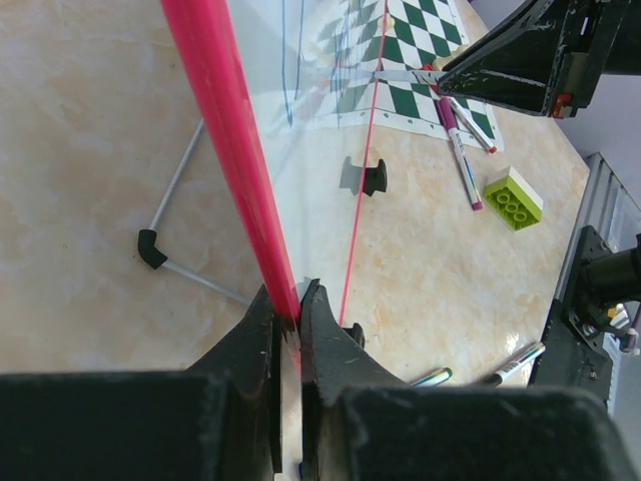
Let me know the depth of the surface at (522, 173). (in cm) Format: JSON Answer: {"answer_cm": 60}
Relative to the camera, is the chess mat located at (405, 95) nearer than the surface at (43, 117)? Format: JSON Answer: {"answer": false}
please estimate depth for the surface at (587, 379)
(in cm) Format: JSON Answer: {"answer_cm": 51}
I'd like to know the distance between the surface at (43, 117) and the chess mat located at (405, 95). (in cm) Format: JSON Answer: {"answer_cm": 37}
